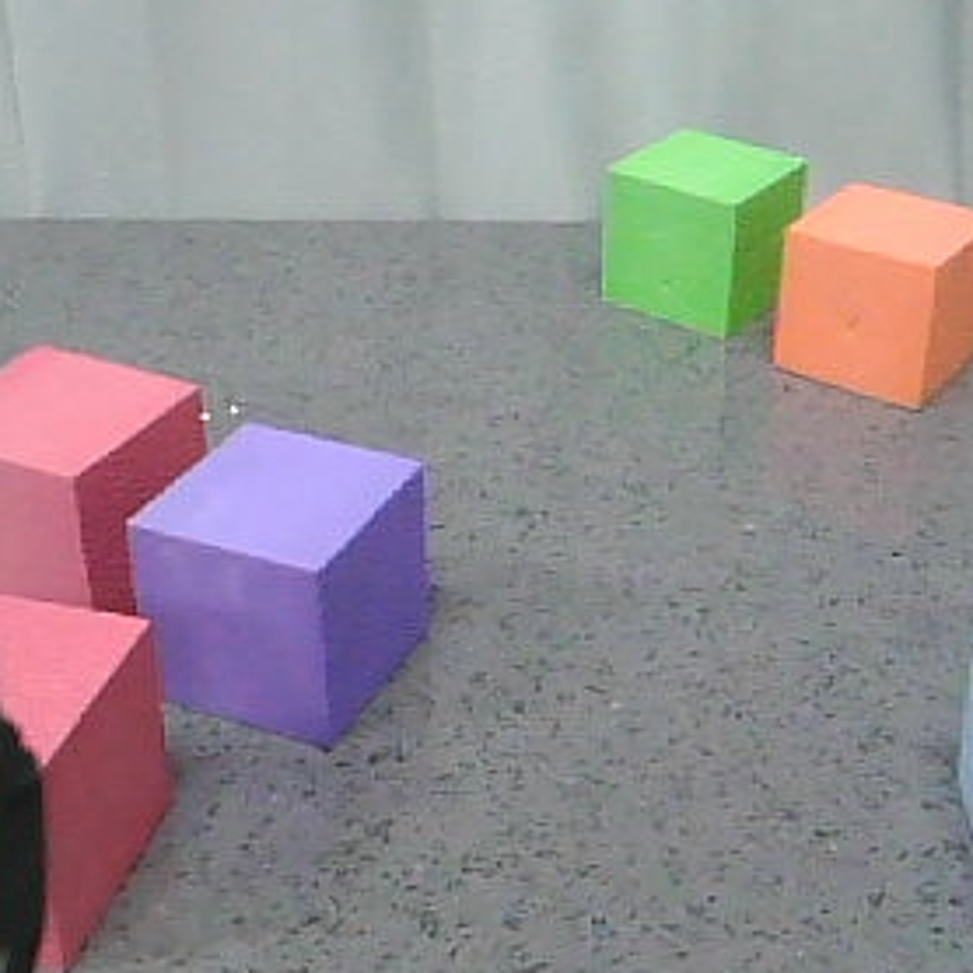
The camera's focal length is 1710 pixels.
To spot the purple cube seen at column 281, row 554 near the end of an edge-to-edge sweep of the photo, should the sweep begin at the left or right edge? right
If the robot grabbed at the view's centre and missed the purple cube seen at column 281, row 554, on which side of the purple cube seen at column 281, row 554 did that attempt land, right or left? right
